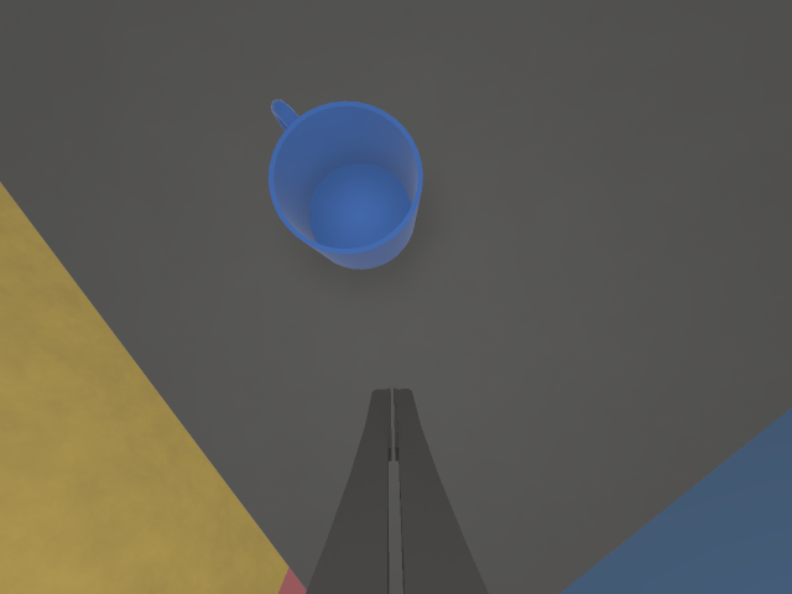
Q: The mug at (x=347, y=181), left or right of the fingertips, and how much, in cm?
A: left: 3 cm
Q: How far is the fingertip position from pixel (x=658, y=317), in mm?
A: 283 mm
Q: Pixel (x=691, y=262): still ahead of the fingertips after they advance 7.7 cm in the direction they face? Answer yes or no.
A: yes
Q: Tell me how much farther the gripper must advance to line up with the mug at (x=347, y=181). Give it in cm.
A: 21 cm
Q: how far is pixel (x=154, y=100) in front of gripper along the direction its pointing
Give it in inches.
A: 10 in
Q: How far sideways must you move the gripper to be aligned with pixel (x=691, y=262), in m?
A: right: 0.25 m
